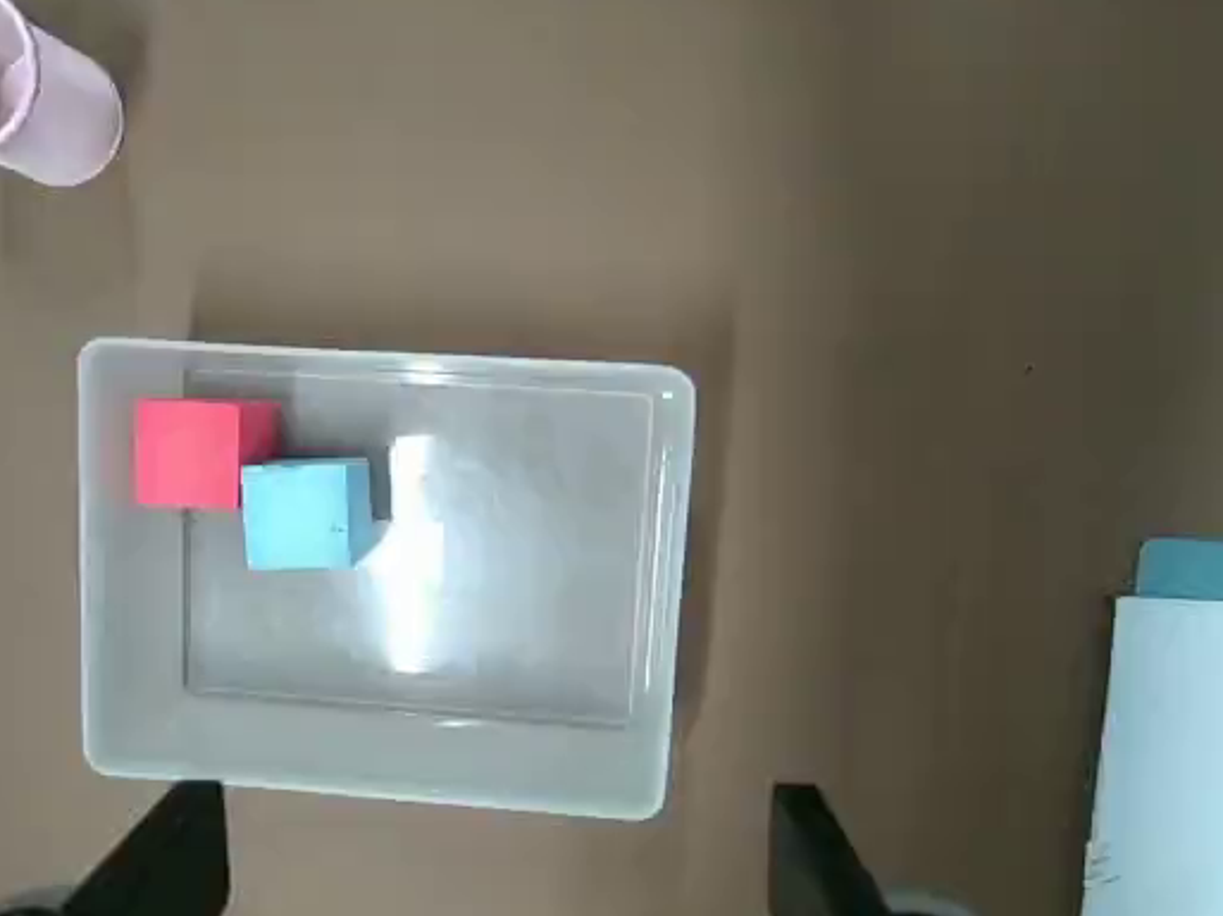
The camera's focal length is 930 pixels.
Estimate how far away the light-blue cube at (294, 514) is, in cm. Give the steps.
Real size ≈ 7.1 cm
Endpoints: (244, 514), (370, 514)
Size in the image = 370 - 244 = 126 px
Depth = focal length × real size / size in the image = 930 × 7.1 / 126 = 52.4 cm
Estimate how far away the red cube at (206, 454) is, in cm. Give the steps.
Real size ≈ 8.1 cm
Endpoints: (134, 454), (277, 454)
Size in the image = 277 - 134 = 143 px
Depth = focal length × real size / size in the image = 930 × 8.1 / 143 = 52.7 cm
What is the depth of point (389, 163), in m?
0.558
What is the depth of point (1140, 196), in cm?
53.3
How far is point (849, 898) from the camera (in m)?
0.106
